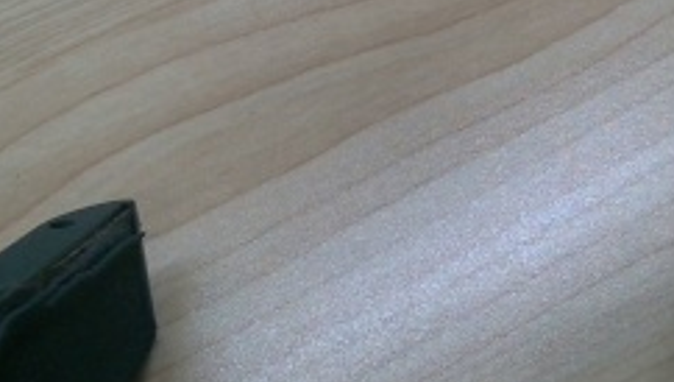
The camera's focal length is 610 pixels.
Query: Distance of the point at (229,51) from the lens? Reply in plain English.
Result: The distance from the camera to the point at (229,51) comes out to 12.4 centimeters.
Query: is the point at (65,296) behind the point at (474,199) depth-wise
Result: No
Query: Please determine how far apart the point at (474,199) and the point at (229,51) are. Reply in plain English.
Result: The distance of the point at (474,199) from the point at (229,51) is about 5.6 centimeters.
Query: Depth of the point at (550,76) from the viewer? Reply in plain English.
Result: The estimated depth of the point at (550,76) from the camera is 11.5 centimeters.
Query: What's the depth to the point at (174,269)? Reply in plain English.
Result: The point at (174,269) lies at roughly 10.5 centimeters from the camera.
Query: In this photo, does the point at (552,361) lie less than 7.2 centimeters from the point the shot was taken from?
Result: No
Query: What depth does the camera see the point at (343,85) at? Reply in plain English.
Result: From the lens, the point at (343,85) is about 11.8 centimeters away.
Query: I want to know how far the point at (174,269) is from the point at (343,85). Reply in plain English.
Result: The direct distance between the point at (174,269) and the point at (343,85) works out to 4.6 centimeters.
